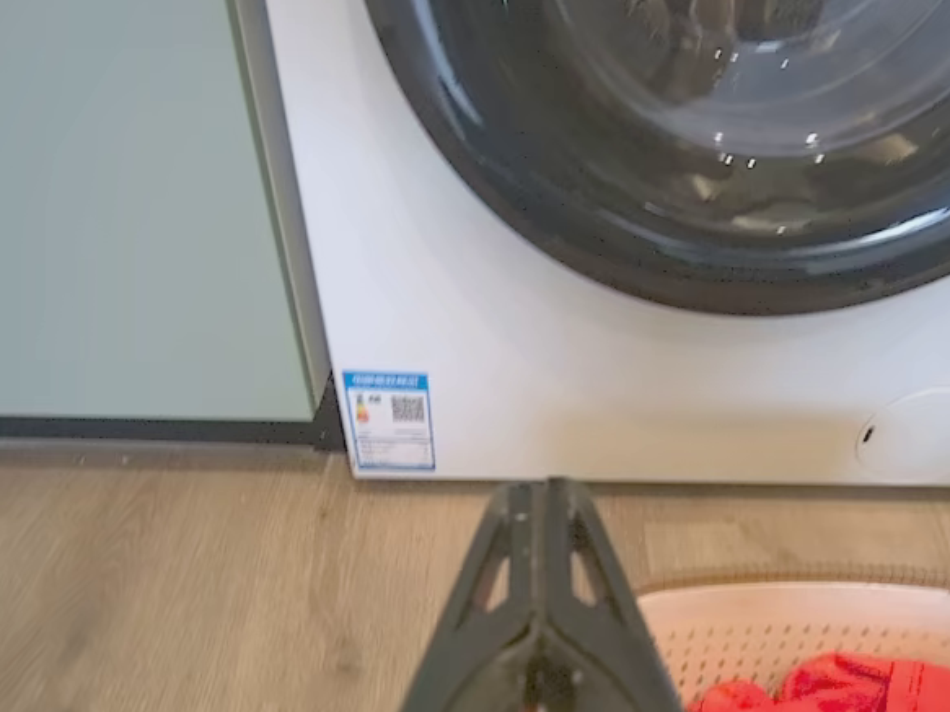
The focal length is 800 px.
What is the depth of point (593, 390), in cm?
63.7
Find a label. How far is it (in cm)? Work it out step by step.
Location: (382, 396)
Opposite edges: (350, 423), (432, 419)
Size in pixels = √((432 − 350)² + (423 − 419)²) = 82 px
True size ≈ 6.7 cm
Distance from the camera = focal length × true size ÷ size in pixels = 800 × 6.7 ÷ 82 = 65.4 cm
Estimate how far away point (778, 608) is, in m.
0.50
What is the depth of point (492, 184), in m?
0.49
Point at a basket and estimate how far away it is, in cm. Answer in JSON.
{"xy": [737, 628], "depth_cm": 50.7}
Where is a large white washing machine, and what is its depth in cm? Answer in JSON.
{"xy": [758, 106], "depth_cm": 49.7}
